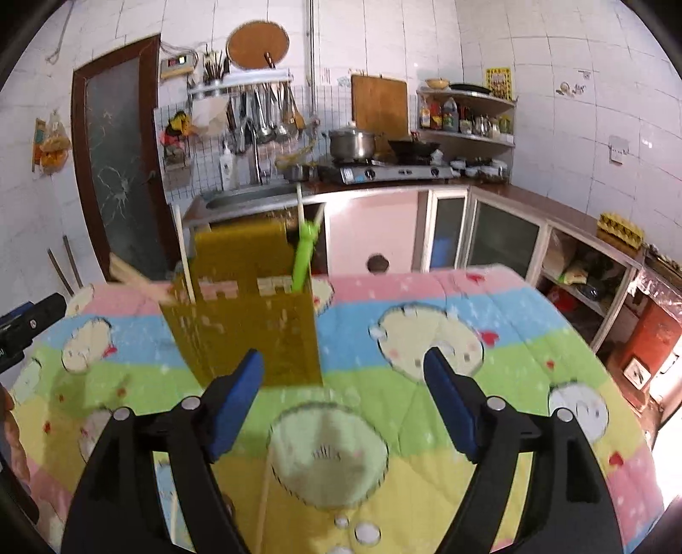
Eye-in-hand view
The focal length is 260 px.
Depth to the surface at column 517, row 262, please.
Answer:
121.6 cm.
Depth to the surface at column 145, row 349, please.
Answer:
31.1 cm.
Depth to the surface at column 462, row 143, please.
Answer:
179.3 cm.
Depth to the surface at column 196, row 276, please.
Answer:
27.5 cm.
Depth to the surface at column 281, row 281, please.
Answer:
29.7 cm.
